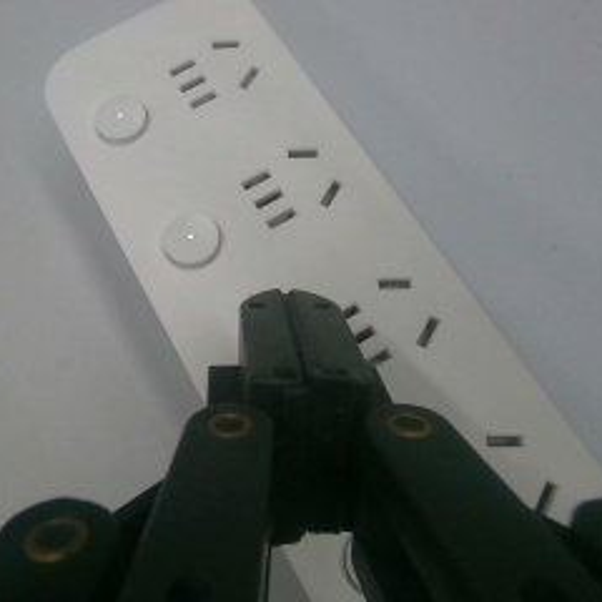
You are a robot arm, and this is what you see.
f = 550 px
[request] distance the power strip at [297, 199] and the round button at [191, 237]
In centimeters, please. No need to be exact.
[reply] 3
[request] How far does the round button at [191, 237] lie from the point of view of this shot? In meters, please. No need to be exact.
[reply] 0.13
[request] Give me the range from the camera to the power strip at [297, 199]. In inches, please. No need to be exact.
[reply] 5
